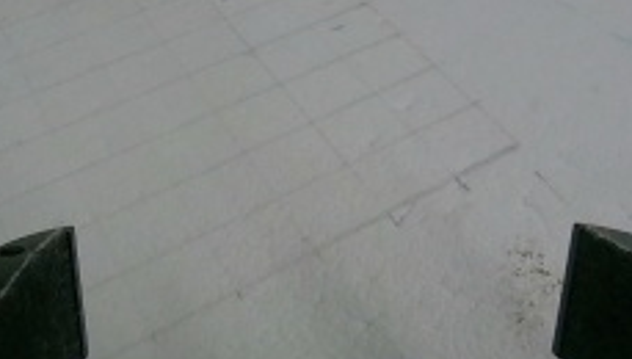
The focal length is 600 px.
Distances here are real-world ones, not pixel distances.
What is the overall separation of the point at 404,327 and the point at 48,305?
3.54 inches

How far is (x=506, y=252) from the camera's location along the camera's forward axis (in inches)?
6.41

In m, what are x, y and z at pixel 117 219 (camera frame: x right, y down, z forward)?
(-0.056, 0.011, 0.164)

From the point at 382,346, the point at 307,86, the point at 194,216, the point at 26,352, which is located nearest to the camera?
the point at 26,352

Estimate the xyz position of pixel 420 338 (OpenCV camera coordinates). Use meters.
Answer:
(0.025, 0.039, 0.146)

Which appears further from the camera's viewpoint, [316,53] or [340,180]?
[316,53]

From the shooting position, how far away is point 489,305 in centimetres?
15.3

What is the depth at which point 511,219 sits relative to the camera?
169mm

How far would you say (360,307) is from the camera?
0.150 meters

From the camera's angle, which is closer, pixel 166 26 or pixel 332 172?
pixel 332 172

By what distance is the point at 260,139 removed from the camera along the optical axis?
0.603 ft

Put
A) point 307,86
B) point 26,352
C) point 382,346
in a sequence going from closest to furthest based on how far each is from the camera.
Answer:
point 26,352
point 382,346
point 307,86

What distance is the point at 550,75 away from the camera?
20.5 centimetres

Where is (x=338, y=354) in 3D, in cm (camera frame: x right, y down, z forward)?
(0.5, 4.2, 14.2)

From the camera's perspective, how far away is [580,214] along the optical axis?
0.563ft

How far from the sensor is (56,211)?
164 millimetres

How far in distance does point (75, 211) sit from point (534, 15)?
0.169 m

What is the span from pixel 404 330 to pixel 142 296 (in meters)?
0.067

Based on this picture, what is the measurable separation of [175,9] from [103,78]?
0.041m

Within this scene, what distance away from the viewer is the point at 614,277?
0.290ft

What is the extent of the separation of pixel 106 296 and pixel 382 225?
0.250ft

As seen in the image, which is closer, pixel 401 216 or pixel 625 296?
pixel 625 296
